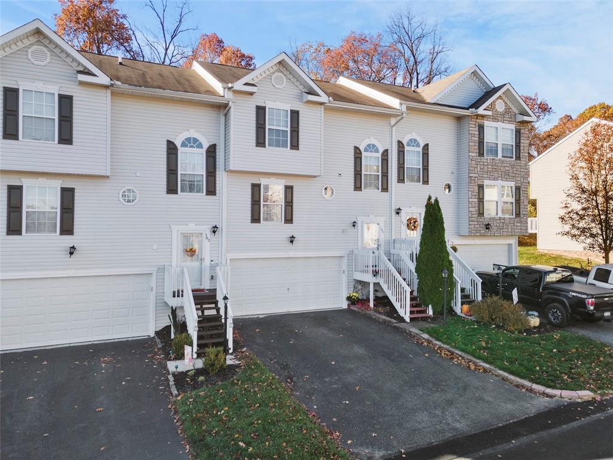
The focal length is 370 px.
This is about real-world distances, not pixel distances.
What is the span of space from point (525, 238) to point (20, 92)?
1234 inches

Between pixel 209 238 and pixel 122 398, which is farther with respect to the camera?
pixel 209 238

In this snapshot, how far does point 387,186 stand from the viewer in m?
14.8

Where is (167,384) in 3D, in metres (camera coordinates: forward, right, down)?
(7.89, -2.96, 3.29)

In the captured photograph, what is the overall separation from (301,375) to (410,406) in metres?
2.39

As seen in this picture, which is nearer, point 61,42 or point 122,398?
point 122,398

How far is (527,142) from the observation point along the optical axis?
16188mm

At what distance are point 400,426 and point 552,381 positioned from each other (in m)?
3.94

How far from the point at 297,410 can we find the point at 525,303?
9733 mm

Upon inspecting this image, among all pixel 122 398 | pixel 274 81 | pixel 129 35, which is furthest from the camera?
pixel 129 35

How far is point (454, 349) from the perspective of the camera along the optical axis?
9.46 metres

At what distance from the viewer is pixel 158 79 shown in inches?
490

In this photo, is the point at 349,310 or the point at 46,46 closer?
the point at 46,46

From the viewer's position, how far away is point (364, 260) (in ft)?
45.1

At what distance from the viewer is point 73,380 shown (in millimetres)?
8211

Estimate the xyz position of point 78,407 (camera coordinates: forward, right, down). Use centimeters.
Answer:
(693, -426, 331)

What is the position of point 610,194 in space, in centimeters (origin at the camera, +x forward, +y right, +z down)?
(1622, 1328, -153)

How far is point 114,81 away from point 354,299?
10564 millimetres

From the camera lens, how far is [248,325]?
11688 millimetres

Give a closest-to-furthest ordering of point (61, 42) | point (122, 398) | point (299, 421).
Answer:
point (299, 421) < point (122, 398) < point (61, 42)

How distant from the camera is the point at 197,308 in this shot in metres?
10.4

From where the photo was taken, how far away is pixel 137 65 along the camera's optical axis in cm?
1373

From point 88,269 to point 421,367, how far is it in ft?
31.5
